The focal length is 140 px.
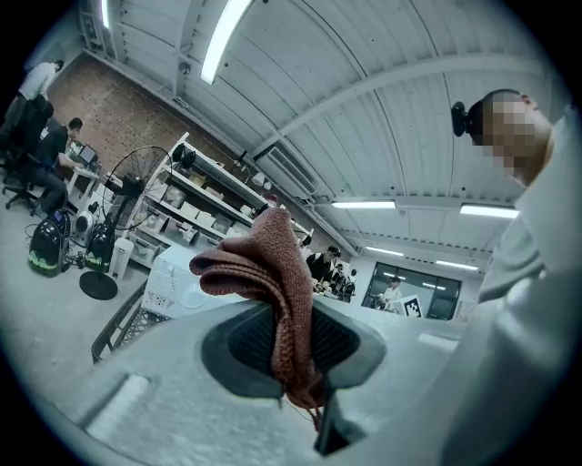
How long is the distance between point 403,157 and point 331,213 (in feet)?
8.15

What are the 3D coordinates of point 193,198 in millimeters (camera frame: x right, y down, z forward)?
(-1601, -523, 1926)

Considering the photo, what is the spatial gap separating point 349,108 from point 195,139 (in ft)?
8.40

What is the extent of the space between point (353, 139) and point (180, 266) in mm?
2252

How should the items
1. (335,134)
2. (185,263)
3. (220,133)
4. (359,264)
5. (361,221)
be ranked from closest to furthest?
1. (185,263)
2. (335,134)
3. (220,133)
4. (361,221)
5. (359,264)

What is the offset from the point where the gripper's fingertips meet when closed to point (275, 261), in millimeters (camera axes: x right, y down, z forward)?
(-19, -33, -23)

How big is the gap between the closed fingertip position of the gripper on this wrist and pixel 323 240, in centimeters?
428.0

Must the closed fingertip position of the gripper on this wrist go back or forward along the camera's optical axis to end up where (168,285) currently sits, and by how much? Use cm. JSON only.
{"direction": "forward", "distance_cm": 29.2}

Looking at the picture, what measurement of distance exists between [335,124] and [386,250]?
3.77m

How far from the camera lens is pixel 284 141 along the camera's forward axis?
1982mm

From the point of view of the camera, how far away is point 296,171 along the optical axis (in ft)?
8.31

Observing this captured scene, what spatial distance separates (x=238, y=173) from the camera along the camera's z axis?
7.299ft

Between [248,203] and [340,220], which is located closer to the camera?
[248,203]

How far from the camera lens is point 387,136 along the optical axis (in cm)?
132.3

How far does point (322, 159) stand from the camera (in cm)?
224.0

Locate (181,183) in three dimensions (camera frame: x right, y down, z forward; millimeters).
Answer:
(-1638, -708, 1657)

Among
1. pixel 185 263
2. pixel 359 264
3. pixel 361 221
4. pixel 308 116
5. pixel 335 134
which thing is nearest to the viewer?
pixel 185 263

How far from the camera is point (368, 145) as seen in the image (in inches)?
62.16

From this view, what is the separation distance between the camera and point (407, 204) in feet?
6.35

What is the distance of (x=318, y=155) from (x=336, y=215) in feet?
6.68

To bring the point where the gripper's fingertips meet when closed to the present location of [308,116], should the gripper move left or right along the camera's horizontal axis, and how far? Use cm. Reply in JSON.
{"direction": "right", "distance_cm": 20.6}

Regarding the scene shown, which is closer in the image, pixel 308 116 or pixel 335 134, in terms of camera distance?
pixel 308 116

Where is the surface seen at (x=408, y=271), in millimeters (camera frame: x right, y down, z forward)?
(3869, 1350, 3602)

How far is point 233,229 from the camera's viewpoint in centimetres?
205.9

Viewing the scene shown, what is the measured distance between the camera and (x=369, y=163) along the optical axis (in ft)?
6.09

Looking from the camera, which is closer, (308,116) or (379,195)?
(308,116)

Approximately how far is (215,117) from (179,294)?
310.5 centimetres
